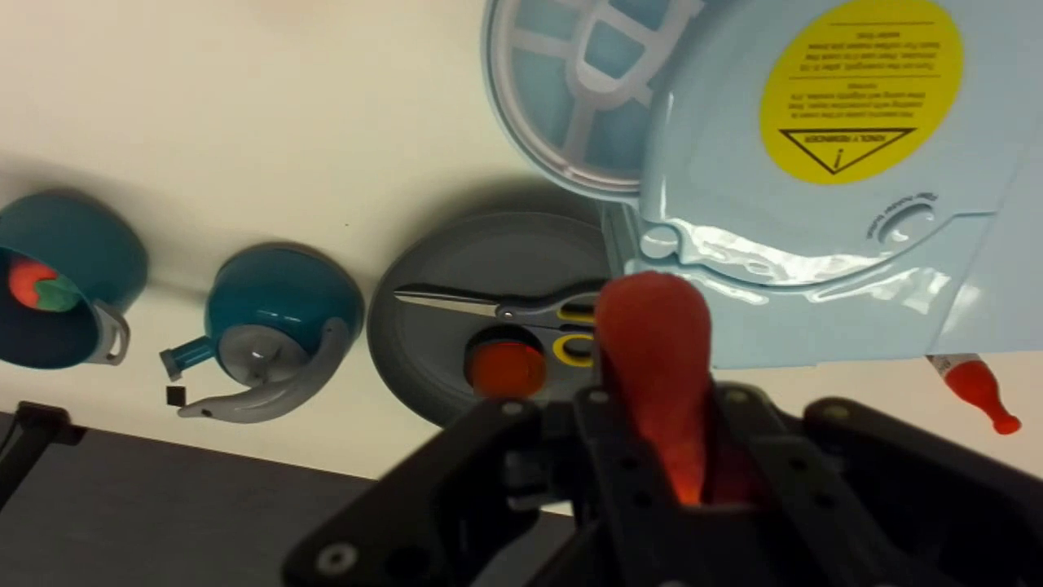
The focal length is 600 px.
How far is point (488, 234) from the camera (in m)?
0.463
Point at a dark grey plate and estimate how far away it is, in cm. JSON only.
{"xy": [423, 269], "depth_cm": 48.5}
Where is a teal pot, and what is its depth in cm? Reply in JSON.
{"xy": [89, 236], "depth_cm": 45.0}
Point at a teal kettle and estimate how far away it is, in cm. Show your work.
Location: (281, 285)
Opposite edges: (211, 418), (322, 254)
Span in pixels = √((322 − 211)² + (418 − 254)²) = 198 px
Real span ≈ 14.8 cm
Distance = focal length × real span ÷ span in pixels = 600 × 14.8 ÷ 198 = 44.8 cm
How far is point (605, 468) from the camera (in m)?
0.096
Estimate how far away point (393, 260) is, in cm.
49.8
